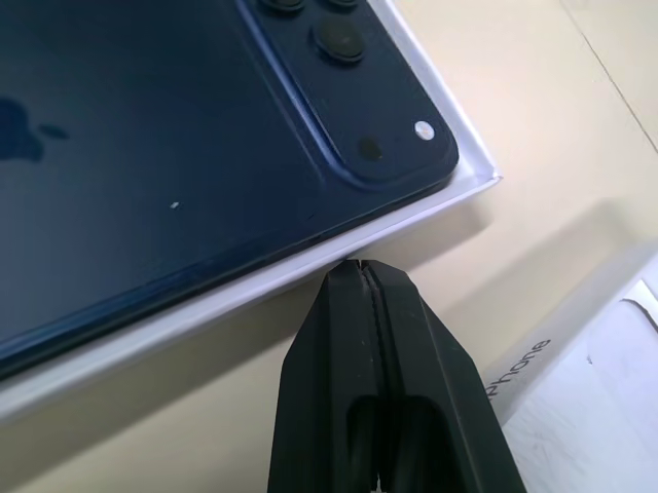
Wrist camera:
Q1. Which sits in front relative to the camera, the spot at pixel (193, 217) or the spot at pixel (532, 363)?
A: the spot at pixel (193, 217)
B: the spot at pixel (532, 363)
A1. A

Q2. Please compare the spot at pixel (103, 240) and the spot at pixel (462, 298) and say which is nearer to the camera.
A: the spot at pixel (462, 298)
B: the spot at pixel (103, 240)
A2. B

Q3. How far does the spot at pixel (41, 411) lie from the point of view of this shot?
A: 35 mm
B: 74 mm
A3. B

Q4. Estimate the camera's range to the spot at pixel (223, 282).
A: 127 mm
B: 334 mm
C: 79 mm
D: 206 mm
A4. C

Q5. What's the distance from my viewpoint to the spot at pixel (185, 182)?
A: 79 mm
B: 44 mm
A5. A

